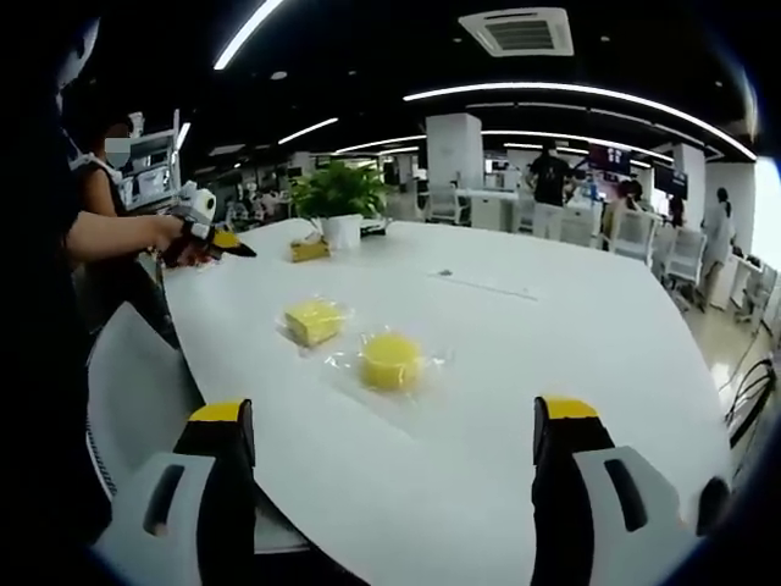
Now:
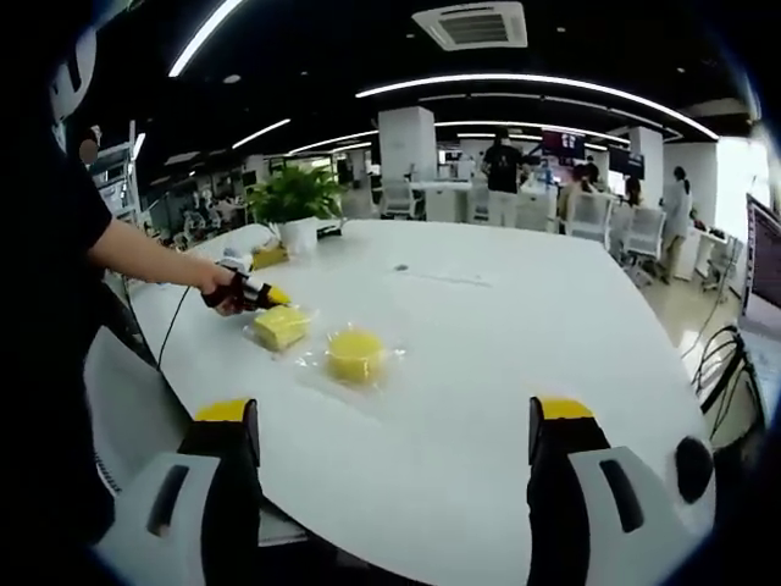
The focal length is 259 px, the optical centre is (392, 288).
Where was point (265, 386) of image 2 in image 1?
[289, 384]
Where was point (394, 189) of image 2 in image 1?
[440, 195]
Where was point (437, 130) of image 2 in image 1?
[484, 138]
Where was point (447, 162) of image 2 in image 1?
[493, 172]
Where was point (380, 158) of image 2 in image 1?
[426, 163]
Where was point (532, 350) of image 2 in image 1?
[576, 372]
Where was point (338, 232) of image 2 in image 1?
[382, 232]
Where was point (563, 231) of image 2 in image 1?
[606, 248]
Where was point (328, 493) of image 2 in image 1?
[340, 507]
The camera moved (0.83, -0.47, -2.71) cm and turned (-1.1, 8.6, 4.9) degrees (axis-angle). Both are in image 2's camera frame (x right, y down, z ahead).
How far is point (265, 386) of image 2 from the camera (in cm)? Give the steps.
Match in image 1: (289, 384)
Lens distortion: too large to triangulate
Depth ≈ 33.6 cm
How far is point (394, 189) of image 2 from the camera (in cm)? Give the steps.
Match in image 1: (440, 195)
Lens distortion: small
Without the rotation = (440, 195) rotated by (1.1, -8.6, -4.9) degrees = (393, 189)
Shift in x = 393 - 394 = -1 px, too small to triangulate
Depth ≈ 349.2 cm
